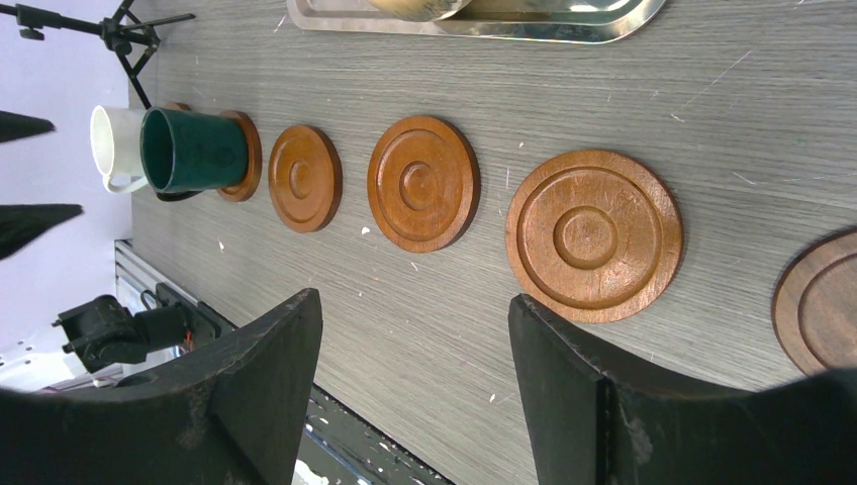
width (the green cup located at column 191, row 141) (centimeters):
11.8
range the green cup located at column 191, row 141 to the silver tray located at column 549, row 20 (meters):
0.375
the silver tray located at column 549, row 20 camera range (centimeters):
27.8
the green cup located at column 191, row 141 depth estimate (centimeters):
46.0
